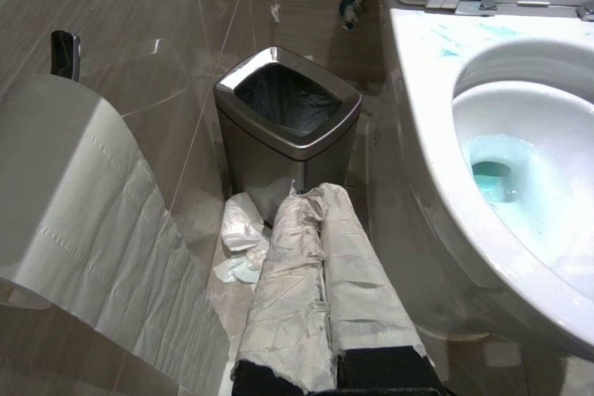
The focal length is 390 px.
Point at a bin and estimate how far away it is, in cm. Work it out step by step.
Location: (287, 105)
Edges: (227, 159), (353, 87)
Size in pixels = sqrt((353 - 227)^2 + (159 - 87)^2) = 145 px
Real size ≈ 27.2 cm
Depth = focal length * real size / size in pixels = 390 * 27.2 / 145 = 73.2 cm
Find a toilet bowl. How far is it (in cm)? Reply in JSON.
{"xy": [513, 153], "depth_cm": 64.0}
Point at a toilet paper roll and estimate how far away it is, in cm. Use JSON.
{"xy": [45, 217], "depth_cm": 16.5}
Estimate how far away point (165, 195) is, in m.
0.538
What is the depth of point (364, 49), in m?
1.038
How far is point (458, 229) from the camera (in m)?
0.386
